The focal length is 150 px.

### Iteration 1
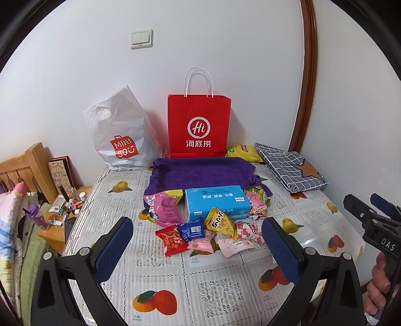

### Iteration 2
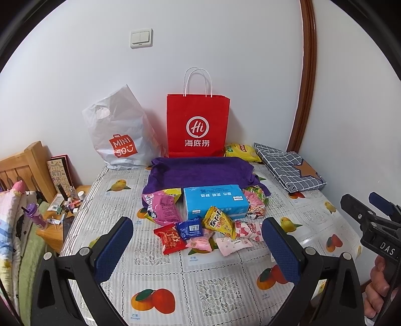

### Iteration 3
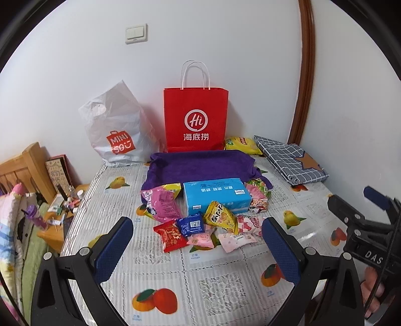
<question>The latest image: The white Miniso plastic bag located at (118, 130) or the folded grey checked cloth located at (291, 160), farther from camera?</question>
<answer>folded grey checked cloth</answer>
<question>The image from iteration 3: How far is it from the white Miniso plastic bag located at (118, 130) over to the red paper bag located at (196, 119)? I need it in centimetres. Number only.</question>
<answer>27.9</answer>
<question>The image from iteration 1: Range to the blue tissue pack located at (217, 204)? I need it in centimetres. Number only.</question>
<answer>35.6</answer>
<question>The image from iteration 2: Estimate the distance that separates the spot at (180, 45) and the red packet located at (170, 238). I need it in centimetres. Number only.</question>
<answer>65.5</answer>
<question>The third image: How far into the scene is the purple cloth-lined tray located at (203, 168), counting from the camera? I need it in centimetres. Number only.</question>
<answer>54.8</answer>
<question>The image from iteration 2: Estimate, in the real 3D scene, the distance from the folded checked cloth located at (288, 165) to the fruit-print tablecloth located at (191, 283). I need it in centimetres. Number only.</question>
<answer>64.4</answer>
